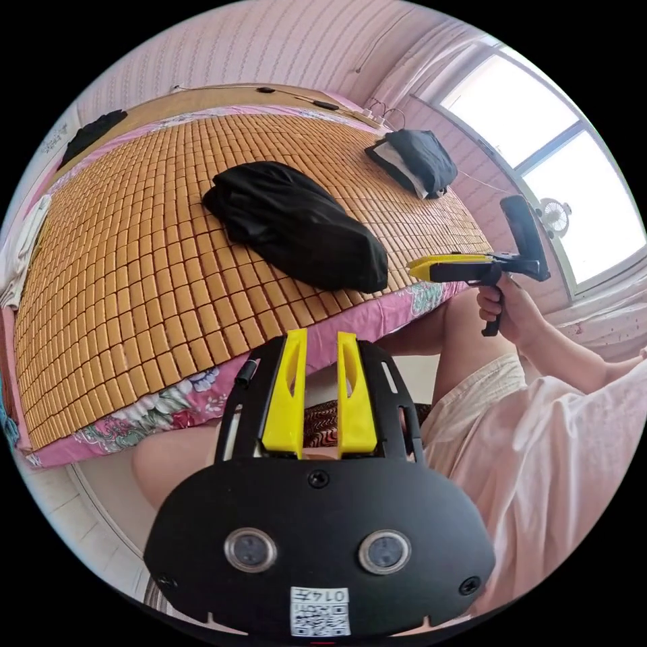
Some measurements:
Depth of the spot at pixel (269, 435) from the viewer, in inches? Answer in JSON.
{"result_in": 2.4}

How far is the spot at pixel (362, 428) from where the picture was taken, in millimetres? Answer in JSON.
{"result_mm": 66}

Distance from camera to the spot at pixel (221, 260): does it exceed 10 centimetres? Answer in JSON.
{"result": true}

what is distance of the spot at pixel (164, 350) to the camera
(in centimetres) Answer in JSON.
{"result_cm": 17.5}

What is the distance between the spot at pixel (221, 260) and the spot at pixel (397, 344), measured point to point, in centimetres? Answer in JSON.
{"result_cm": 57.9}

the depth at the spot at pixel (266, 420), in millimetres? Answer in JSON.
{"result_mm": 67}

